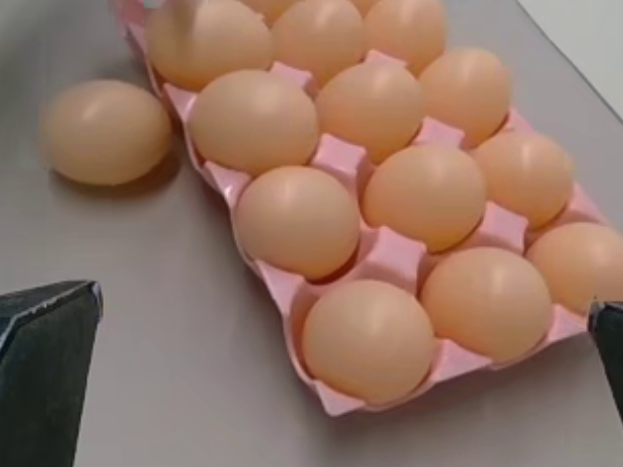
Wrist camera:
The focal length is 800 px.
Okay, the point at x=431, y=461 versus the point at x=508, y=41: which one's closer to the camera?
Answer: the point at x=431, y=461
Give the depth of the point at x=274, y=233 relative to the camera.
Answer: 0.255m
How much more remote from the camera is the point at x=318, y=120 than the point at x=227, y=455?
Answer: 0.064m
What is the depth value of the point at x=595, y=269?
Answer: 0.268m
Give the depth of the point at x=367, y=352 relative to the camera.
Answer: 0.234m
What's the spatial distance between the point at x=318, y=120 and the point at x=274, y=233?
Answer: 0.065m
